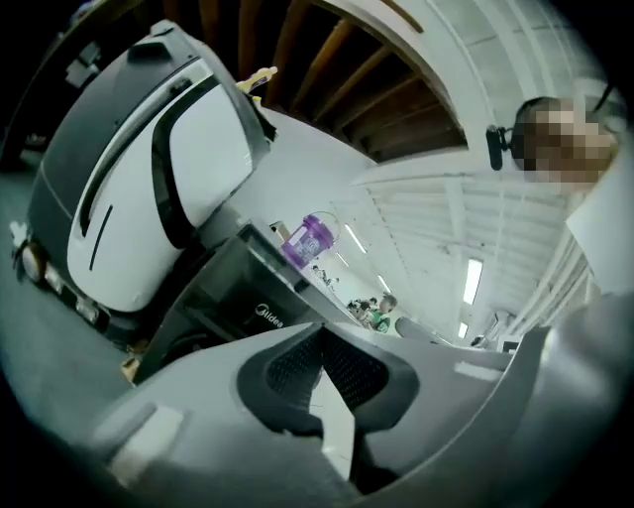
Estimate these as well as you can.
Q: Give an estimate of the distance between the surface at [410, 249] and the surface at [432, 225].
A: It comes to 102.3 cm.
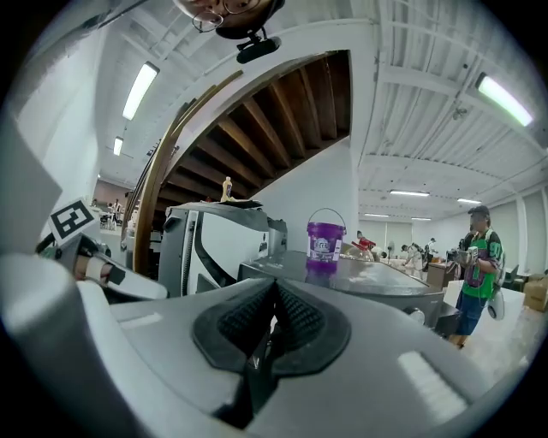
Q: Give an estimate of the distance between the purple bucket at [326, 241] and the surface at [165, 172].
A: It comes to 161.8 cm.
